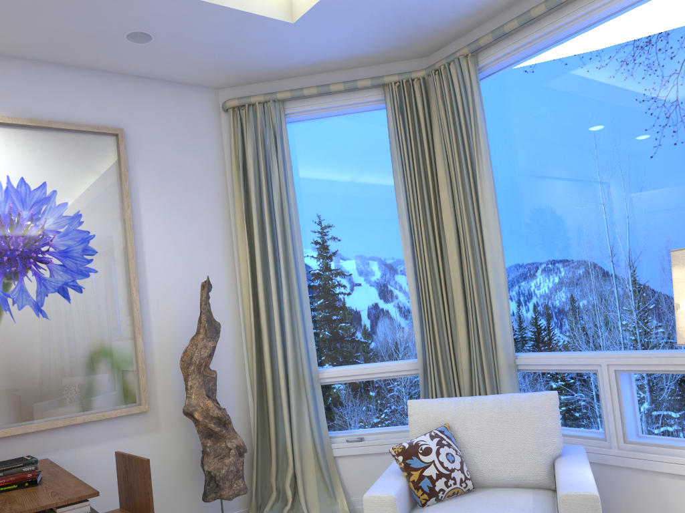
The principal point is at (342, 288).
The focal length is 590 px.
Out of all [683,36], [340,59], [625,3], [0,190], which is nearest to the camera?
[683,36]

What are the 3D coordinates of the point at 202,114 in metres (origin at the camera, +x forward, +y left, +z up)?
(3.38, 0.80, 0.99)

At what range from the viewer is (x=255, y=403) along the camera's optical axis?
129 inches

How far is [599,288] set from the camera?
2.66 m

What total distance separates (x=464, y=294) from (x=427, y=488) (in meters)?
1.20

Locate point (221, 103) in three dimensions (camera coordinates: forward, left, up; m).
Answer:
(3.45, 0.70, 1.08)

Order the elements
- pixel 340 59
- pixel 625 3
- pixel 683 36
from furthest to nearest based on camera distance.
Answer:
1. pixel 340 59
2. pixel 625 3
3. pixel 683 36

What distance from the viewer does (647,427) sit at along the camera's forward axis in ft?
8.09

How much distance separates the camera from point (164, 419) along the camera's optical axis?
3.07m

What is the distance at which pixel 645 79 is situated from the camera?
96.5 inches

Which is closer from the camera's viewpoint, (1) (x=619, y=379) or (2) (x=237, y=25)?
(1) (x=619, y=379)

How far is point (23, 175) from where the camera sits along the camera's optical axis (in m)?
2.79

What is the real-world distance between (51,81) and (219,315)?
4.74 feet

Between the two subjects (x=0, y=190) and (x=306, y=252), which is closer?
(x=0, y=190)

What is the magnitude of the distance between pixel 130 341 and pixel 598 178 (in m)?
2.37

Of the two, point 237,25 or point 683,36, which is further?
point 237,25

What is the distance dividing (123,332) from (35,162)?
0.91m

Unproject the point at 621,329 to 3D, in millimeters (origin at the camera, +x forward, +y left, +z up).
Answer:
(2590, -1221, -181)

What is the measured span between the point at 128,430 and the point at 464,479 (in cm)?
167

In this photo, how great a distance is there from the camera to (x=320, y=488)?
322cm

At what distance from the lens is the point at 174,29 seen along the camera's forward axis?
2729 mm

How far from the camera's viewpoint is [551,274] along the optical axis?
2.85m

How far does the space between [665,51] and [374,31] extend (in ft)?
4.31
